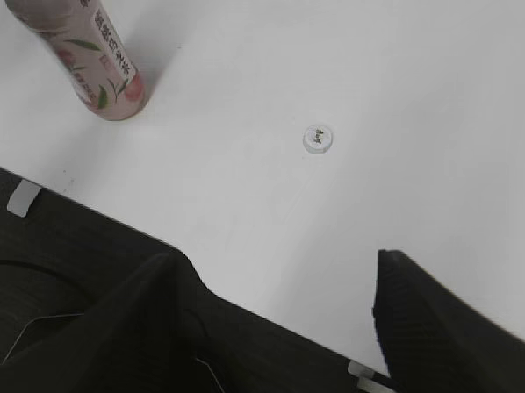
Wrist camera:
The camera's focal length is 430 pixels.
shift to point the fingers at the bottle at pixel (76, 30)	Left by 15.1 centimetres, up by 5.0 centimetres.
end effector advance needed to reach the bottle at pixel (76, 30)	26.4 centimetres.
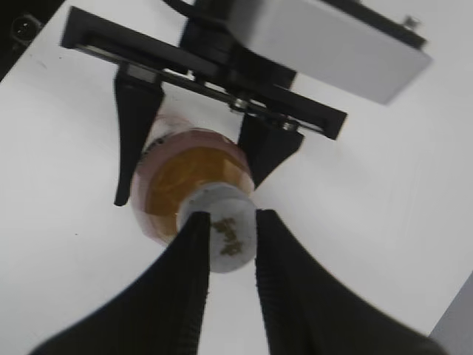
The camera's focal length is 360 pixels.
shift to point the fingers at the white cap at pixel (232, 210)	Left by 0.1 centimetres, up by 1.0 centimetres.
